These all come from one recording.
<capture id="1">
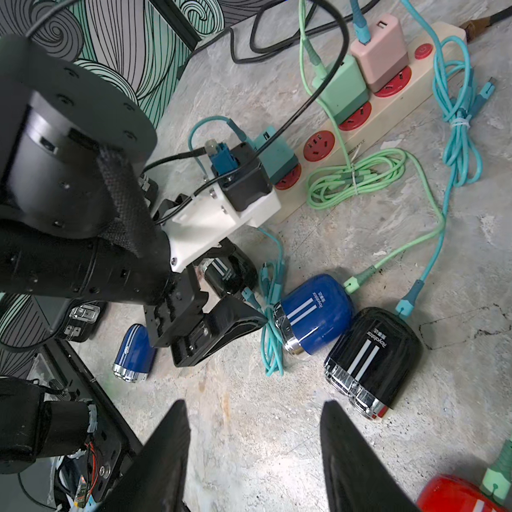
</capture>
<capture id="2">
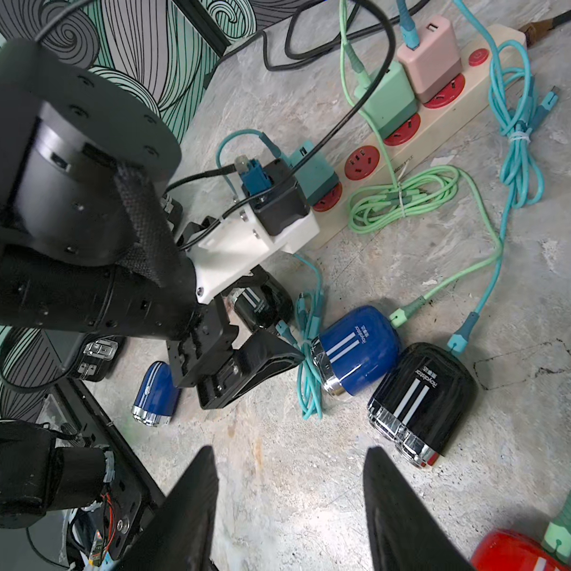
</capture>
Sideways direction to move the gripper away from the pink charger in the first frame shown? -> left
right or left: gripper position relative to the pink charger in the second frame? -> left
